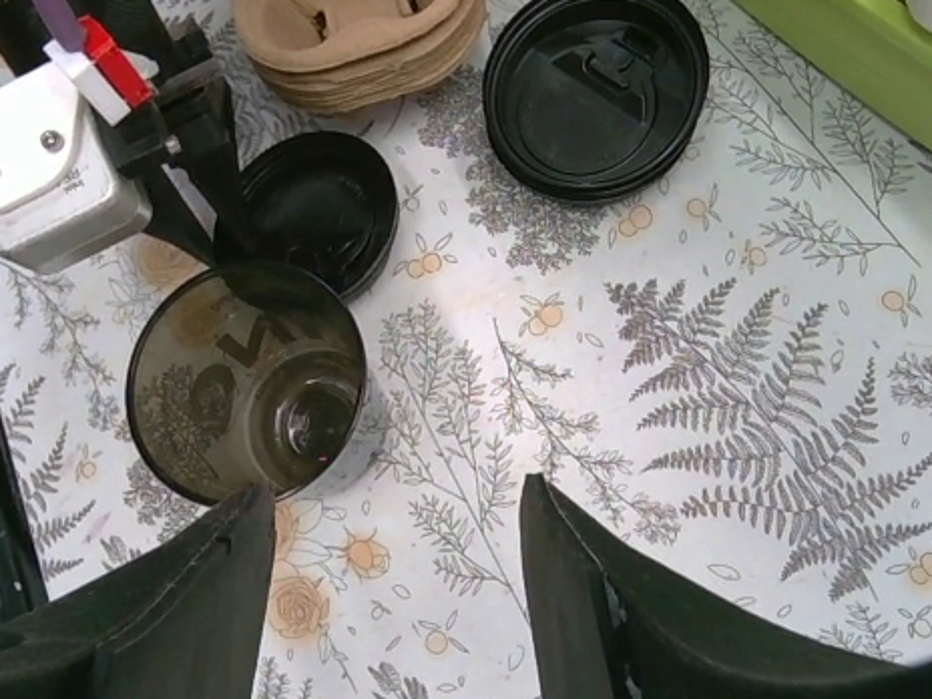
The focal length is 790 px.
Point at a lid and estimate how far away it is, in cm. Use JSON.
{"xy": [597, 69], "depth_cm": 33.8}
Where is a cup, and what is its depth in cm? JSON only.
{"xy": [250, 380], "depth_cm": 35.1}
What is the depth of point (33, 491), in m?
0.388
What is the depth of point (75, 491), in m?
0.383
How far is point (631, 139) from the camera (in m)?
0.333
